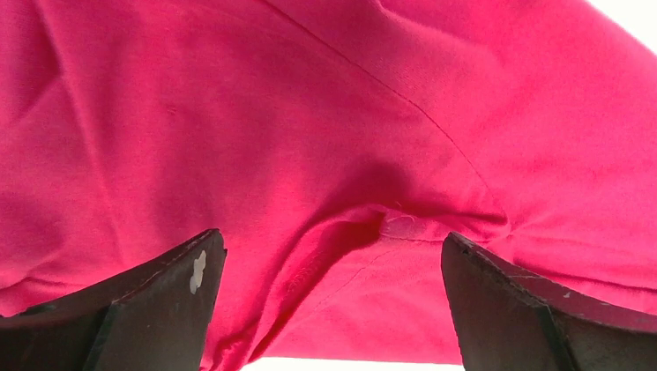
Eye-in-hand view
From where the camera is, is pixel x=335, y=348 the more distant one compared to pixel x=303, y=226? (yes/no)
Yes

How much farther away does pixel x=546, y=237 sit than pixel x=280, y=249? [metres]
0.045

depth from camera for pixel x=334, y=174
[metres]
0.163

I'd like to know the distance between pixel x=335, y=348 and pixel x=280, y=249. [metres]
0.091

